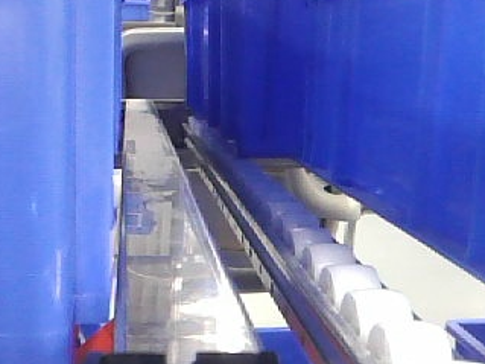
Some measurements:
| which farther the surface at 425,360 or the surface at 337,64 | The surface at 337,64 |
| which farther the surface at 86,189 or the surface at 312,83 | The surface at 312,83 |
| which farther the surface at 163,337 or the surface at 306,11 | The surface at 306,11 |
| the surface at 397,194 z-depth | 41 cm |
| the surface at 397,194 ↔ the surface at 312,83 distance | 23 cm |
